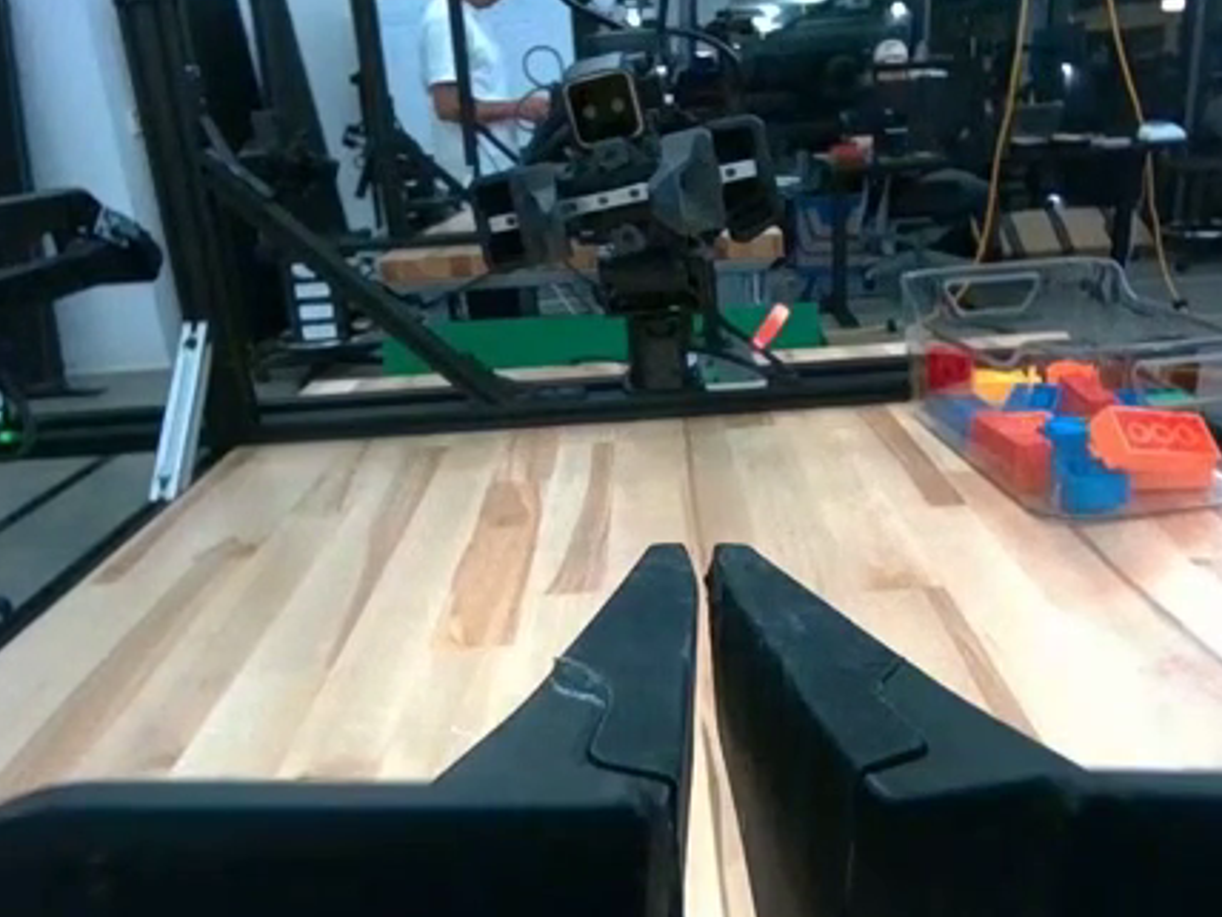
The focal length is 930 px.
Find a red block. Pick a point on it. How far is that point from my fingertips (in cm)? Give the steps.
Where the fingertips would meet: pixel (718, 592), depth ≈ 10.9 cm
Red block: pixel (1012, 449), depth ≈ 58.1 cm
Ahead = object depth - fingertip depth = 58.1 - 10.9 = 47.2 cm
Right of the fingertips ≈ 23.1 cm
Down from the fingertips ≈ -0.9 cm
Total distance = √(ahead² + right² + down²) = √(47.2² + 23.1² + (-0.9)²) = 52.6 cm
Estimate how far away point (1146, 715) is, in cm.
37.4
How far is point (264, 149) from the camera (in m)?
1.916
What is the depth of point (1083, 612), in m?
0.448
